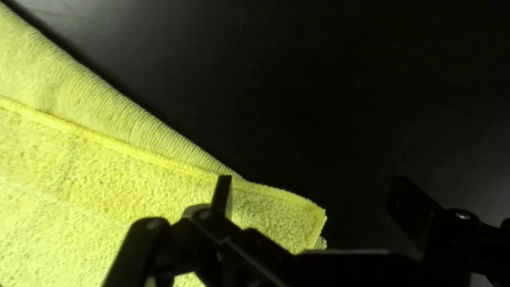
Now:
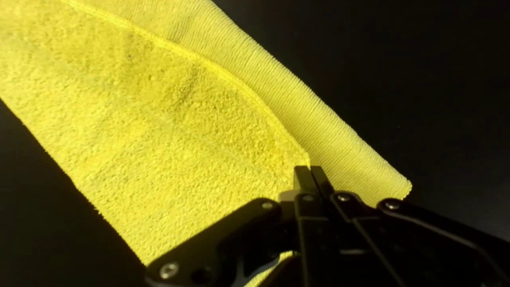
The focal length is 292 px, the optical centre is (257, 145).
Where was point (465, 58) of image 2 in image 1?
[380, 127]
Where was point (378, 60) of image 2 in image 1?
[289, 131]
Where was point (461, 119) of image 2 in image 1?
[380, 188]
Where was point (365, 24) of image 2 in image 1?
[272, 94]
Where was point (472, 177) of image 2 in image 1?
[394, 242]
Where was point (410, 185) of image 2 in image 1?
hidden
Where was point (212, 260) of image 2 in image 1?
on the gripper
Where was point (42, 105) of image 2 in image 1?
out of view
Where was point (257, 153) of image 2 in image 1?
hidden
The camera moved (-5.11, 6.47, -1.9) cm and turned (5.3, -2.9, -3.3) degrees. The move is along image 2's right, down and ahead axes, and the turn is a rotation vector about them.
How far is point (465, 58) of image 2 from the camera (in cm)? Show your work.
Same point in image 1: (380, 127)
Lens distortion: small
With the camera's turn undone = (380, 127) rotated by (-5.3, 2.9, 3.3) degrees = (398, 162)
Parallax in y = 162 - 58 = 104 px
Pixels from centre = 162 - 145 = 17 px
Depth = (focal length · move down - pixels from centre · move ahead) / parallax = (292 · 6.47 - 17 · (-1.9)) / 104 = (1889.24 - (-32.3)) / 104 = 1921.54 / 104 = 18.5 cm
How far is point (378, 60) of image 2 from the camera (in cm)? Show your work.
Same point in image 1: (289, 131)
Lens distortion: small
With the camera's turn undone = (289, 131) rotated by (-5.3, 2.9, 3.3) degrees = (304, 160)
Parallax in y = 160 - 60 = 100 px
Pixels from centre = 160 - 145 = 15 px
Depth = (focal length · move down - pixels from centre · move ahead) / parallax = (292 · 6.47 - 15 · (-1.9)) / 100 = (1889.24 - (-28.5)) / 100 = 1917.74 / 100 = 19.2 cm
